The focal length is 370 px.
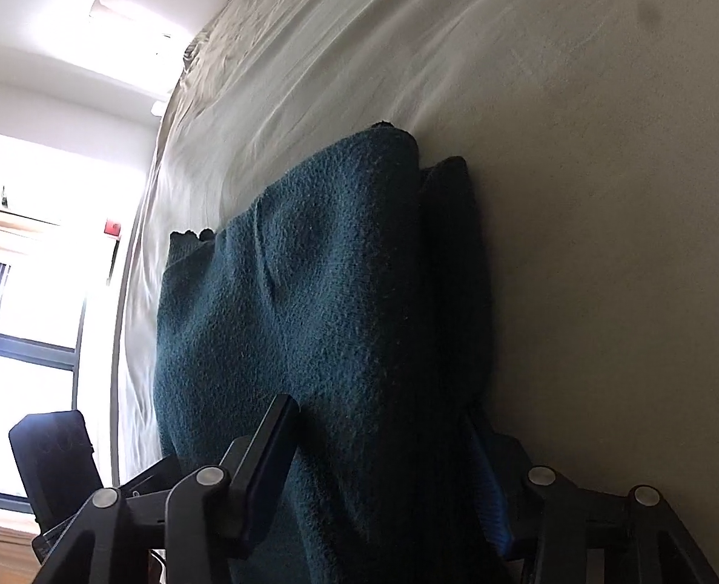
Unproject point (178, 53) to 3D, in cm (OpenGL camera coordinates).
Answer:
(-93.5, 122.7, -147.9)

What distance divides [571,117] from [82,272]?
2.864m

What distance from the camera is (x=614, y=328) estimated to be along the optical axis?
0.407ft

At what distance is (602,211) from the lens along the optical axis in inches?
5.39

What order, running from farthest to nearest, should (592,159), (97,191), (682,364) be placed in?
(97,191) > (592,159) > (682,364)

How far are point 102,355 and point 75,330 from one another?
0.440 m

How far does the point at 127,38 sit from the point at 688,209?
225.2 centimetres

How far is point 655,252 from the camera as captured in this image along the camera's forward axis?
0.383ft

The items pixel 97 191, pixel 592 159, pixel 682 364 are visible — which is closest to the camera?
pixel 682 364

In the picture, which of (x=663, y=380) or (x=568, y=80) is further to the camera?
(x=568, y=80)

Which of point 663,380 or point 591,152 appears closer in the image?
point 663,380

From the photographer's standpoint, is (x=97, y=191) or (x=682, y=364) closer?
(x=682, y=364)

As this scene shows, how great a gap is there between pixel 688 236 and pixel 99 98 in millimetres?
2571

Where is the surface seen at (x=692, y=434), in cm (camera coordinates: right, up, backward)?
(12.0, -5.0, -8.8)

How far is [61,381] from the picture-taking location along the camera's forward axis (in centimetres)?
187.9

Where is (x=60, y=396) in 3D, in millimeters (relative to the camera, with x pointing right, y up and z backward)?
(-2001, -651, -1843)

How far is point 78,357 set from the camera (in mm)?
1985

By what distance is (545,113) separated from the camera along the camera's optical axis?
164 millimetres

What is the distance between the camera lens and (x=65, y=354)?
1949mm

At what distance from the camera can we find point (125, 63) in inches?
59.14

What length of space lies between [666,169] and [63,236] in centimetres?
293.5

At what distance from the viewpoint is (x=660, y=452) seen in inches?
3.81

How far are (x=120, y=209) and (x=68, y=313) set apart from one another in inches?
32.31
